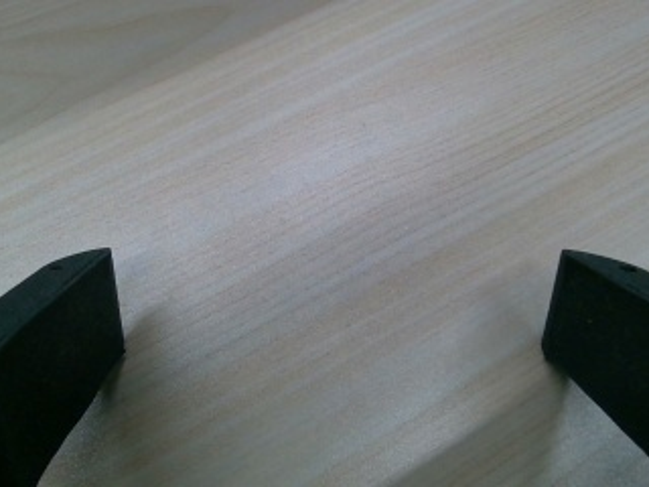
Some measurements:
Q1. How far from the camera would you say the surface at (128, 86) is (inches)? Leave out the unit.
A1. 7.2

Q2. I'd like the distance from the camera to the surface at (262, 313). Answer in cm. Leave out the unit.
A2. 13.8

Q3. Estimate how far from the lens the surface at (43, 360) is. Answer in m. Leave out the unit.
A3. 0.070

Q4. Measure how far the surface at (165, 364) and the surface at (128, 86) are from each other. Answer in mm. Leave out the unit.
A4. 122

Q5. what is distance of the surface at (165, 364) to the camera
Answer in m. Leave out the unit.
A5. 0.129

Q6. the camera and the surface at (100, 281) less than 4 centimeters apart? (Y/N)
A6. N

